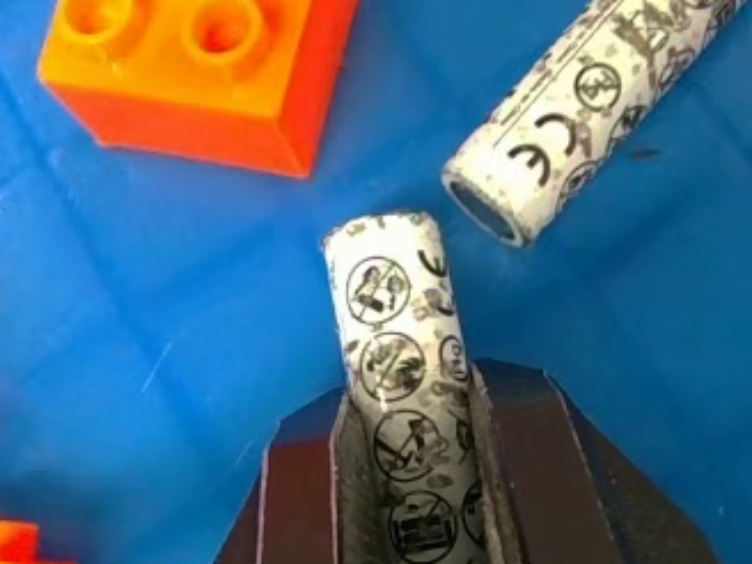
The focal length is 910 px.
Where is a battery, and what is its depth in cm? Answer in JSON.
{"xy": [592, 85], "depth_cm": 10.5}
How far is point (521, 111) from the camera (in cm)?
10.6
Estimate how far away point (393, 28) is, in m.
0.122
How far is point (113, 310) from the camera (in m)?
0.123
